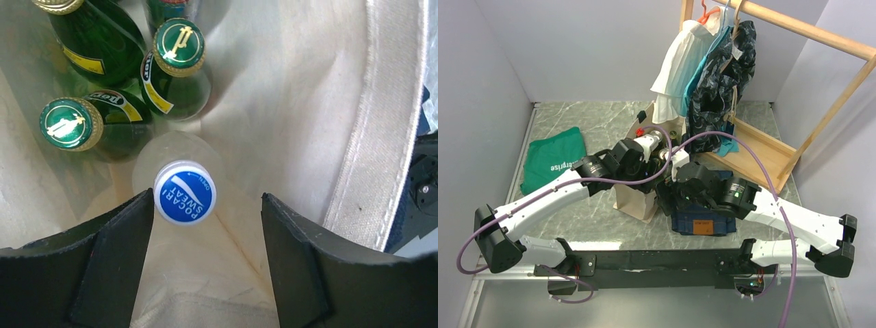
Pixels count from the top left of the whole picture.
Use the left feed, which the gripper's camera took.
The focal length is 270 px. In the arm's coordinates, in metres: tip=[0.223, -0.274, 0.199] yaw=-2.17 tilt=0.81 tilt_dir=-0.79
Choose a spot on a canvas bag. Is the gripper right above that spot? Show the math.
Canvas bag: pixel (308, 102)
Going straight down, the gripper lands at: (207, 197)
Offset right in the image ~ 0.057 m
Offset up in the image ~ 0.055 m
Image right, in the arm's axes = (cos(yaw), sin(yaw)) = (cos(-2.17), sin(-2.17)) = (-0.564, -0.826)
Image up, in the arm's axes = (-sin(yaw), cos(yaw)) = (0.826, -0.564)
Move = offset right * image right + offset up * image up = 0.057 * (-0.564, -0.826) + 0.055 * (0.826, -0.564) = (0.013, -0.078) m
Target = tip + move = (0.223, -0.274) + (0.013, -0.078) = (0.236, -0.352) m
Length of the move = sqrt(0.013**2 + (-0.078)**2) = 0.079 m
Lined up (within 0.02 m)? 0.079 >= 0.02, so no
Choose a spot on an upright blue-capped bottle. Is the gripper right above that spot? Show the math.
Upright blue-capped bottle: pixel (185, 193)
Going straight down, the gripper lands at: (207, 197)
Offset right in the image ~ -0.014 m
Offset up in the image ~ 0.006 m
Image right, in the arm's axes = (cos(yaw), sin(yaw)) = (cos(-2.17), sin(-2.17)) = (-0.564, -0.826)
Image up, in the arm's axes = (-sin(yaw), cos(yaw)) = (0.826, -0.564)
Move = offset right * image right + offset up * image up = -0.014 * (-0.564, -0.826) + 0.006 * (0.826, -0.564) = (0.013, 0.008) m
Target = tip + move = (0.223, -0.274) + (0.013, 0.008) = (0.236, -0.266) m
Length of the move = sqrt(0.013**2 + 0.008**2) = 0.015 m
Lined up (within 0.02 m)? 0.015 < 0.02, so yes
